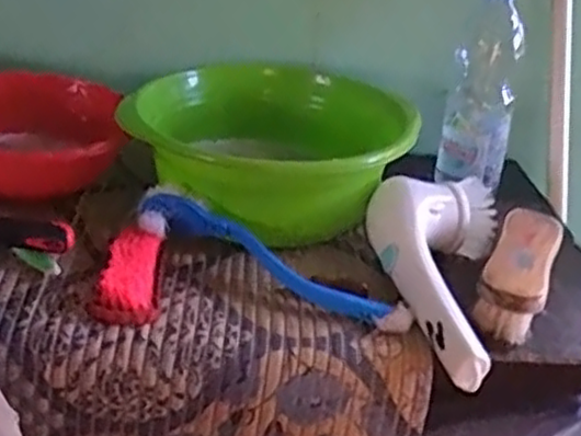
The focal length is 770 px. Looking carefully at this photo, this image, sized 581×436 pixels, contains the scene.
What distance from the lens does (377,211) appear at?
701 millimetres

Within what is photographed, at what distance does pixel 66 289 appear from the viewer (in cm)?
60.9

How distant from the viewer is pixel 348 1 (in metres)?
0.954

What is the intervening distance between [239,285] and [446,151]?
29.8cm

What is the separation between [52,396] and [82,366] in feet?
0.123

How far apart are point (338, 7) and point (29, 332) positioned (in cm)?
57.5

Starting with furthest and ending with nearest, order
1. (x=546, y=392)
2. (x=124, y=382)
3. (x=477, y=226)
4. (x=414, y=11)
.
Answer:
1. (x=414, y=11)
2. (x=477, y=226)
3. (x=546, y=392)
4. (x=124, y=382)

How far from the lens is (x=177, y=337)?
590mm

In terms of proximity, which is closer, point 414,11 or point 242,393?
point 242,393

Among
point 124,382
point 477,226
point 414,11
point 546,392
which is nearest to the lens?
point 124,382

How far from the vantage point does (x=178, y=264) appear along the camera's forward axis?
0.677m

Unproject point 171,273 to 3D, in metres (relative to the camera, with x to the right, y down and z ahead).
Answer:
(-0.102, 0.047, 0.661)

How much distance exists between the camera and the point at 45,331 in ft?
1.892

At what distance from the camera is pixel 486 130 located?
803mm

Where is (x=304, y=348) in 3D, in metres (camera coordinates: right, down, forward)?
(0.010, 0.099, 0.593)

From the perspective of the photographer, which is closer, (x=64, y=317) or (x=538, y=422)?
(x=64, y=317)

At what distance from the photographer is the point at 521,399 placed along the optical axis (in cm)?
64.8

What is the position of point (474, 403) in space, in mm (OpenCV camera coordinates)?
(148, 150, 643)

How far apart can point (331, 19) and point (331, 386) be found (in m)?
0.525

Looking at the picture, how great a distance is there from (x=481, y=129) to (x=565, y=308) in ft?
0.704

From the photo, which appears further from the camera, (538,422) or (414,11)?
(414,11)

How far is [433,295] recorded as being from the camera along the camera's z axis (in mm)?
604

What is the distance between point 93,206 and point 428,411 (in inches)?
13.94
